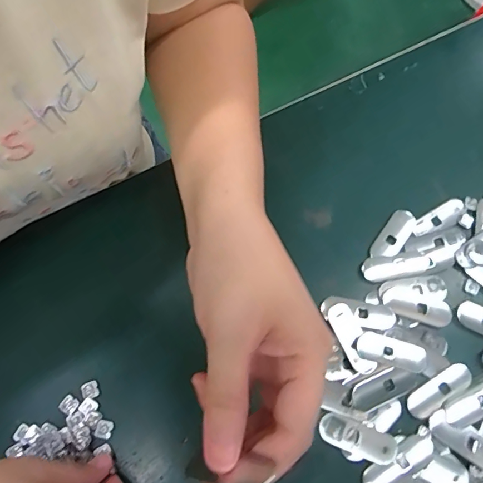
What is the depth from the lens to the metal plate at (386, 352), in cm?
30.4
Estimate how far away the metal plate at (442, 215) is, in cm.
34.7
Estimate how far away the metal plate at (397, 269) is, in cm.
32.7
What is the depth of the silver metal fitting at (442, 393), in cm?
29.8
